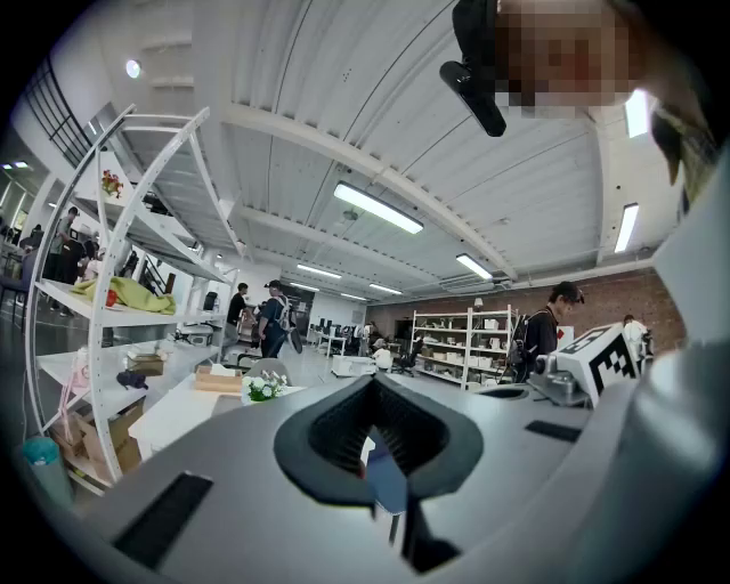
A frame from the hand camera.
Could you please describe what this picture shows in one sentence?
A wide-angle view over a grey surface with a dark, pointed opening shows a busy indoor workspace with white shelving, a white table, several people and long ceiling lights.
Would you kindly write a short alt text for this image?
Fisheye view of a bright workshop with people, shelves and a brick wall.
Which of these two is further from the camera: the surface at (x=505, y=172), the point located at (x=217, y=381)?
surface at (x=505, y=172)
